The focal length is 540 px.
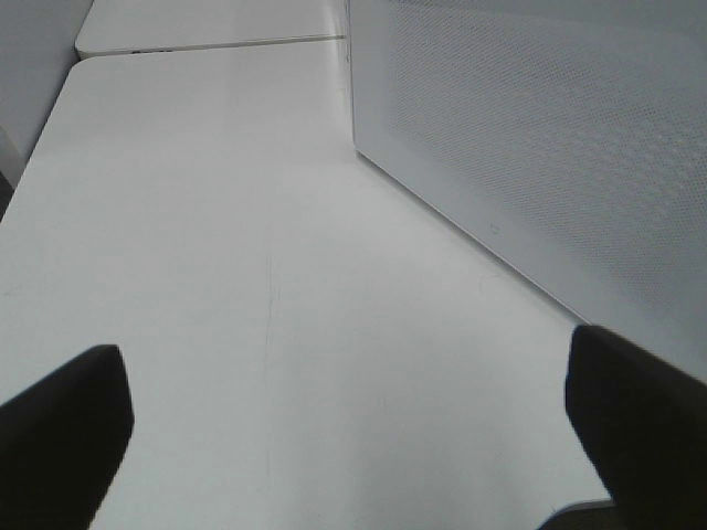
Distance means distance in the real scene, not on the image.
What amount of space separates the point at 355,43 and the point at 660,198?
0.903 ft

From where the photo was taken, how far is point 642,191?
1.016ft

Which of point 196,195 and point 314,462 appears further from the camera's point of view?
point 196,195

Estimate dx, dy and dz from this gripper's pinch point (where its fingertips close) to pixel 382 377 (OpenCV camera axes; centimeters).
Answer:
(2.3, 6.8, 27.7)

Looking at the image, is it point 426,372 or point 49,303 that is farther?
point 49,303

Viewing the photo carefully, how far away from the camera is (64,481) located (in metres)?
0.10

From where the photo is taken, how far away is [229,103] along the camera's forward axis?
639 mm

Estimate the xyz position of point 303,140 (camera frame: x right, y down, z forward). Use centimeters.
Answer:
(-5.2, -10.7, 58.5)

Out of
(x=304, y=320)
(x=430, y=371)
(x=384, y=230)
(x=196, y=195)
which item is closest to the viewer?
(x=430, y=371)

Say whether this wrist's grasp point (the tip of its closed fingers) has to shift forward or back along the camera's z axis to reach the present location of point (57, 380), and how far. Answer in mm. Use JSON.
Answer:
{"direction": "back", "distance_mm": 22}

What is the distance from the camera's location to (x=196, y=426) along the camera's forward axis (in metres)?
0.38

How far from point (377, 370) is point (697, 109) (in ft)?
0.84

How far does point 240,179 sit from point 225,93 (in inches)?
6.26

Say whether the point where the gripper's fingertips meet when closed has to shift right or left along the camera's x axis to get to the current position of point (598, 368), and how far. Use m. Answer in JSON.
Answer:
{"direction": "right", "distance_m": 0.049}

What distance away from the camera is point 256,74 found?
67.6cm

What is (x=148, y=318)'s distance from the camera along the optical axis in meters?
0.44

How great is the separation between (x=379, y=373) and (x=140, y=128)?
0.40 metres

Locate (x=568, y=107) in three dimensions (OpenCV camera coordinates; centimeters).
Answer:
(12.7, -7.8, 32.2)

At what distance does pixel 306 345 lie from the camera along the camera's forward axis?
1.373 feet

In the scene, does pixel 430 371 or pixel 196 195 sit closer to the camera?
pixel 430 371

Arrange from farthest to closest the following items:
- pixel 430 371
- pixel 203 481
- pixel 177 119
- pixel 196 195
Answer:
1. pixel 177 119
2. pixel 196 195
3. pixel 430 371
4. pixel 203 481

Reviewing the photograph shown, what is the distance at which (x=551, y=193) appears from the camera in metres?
0.37

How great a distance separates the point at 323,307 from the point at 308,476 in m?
0.13

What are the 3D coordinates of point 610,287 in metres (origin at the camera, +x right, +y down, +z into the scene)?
(0.173, 0.031, 0.367)

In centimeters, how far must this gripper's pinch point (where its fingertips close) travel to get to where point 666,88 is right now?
24.0

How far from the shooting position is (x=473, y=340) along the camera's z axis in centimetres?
41.4

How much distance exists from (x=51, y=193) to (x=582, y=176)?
49.3 centimetres
